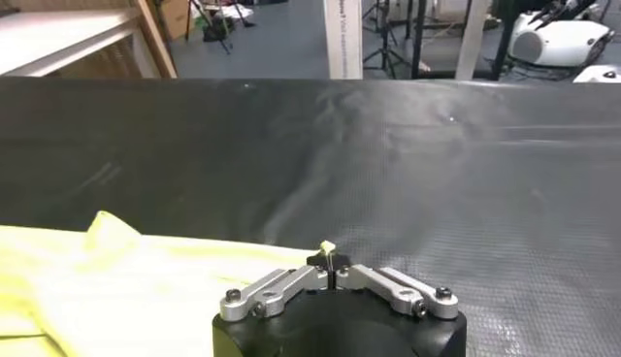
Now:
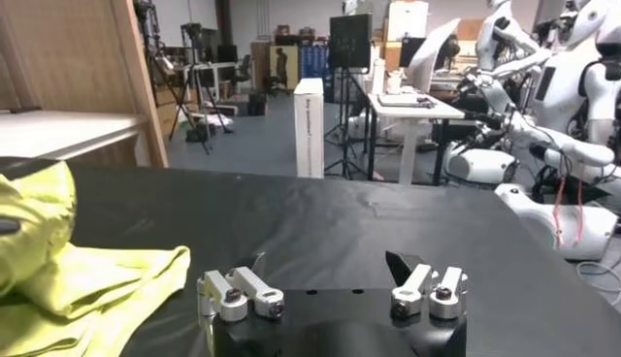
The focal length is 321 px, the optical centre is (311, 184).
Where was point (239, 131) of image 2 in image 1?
[261, 23]
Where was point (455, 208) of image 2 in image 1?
[604, 118]
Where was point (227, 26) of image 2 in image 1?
out of view
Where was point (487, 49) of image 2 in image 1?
out of view
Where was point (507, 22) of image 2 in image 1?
out of view
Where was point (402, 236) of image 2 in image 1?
[519, 179]
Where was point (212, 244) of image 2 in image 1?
[202, 205]
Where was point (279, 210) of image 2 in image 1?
[307, 136]
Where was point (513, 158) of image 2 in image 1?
[607, 30]
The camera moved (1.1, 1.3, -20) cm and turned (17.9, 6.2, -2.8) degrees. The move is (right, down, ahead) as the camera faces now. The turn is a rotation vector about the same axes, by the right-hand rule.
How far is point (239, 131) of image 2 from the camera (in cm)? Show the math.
In image 1: (261, 23)
Lens distortion: small
Without the rotation = (261, 23) rotated by (-17.9, -6.2, 2.8) degrees = (236, 130)
Shift in x = 236 - 239 = -3 px, too small to triangulate
Depth by eye ~ 431.1 cm
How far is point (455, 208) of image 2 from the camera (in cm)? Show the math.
In image 1: (604, 118)
Lens distortion: small
Without the rotation = (604, 118) rotated by (-17.9, -6.2, 2.8) degrees = (544, 233)
Shift in x = 544 - 455 = 89 px
Pixels from centre = 544 - 311 = 233 px
Depth = (focal length * move right - pixels from centre * move ahead) / shift = (321 * 1.1 - 233 * (-20)) / 89 = (353.1 - (-4660)) / 89 = 5013.1 / 89 = 56.3 cm
